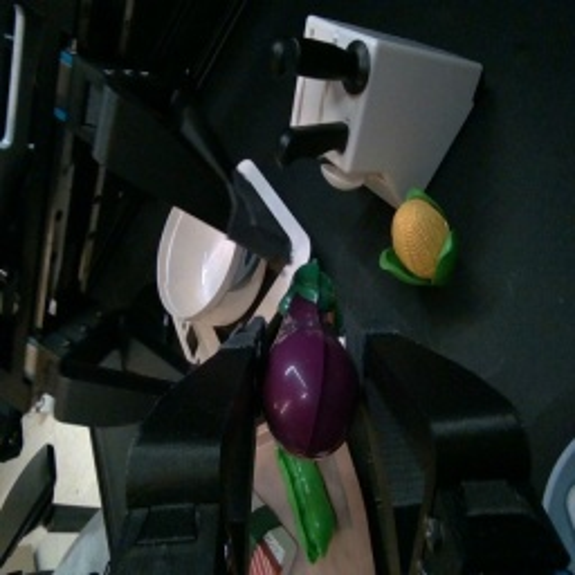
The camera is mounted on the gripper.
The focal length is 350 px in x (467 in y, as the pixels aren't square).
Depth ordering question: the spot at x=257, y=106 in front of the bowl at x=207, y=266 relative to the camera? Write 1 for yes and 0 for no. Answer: 0
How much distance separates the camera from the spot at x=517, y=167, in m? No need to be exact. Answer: 0.27 m, roughly.
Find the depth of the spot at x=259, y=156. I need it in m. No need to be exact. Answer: Close to 0.46 m.
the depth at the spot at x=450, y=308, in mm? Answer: The depth is 277 mm.
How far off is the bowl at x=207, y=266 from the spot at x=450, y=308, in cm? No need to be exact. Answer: Just about 27 cm.
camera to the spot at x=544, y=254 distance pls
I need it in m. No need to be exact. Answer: Looks like 0.25 m.
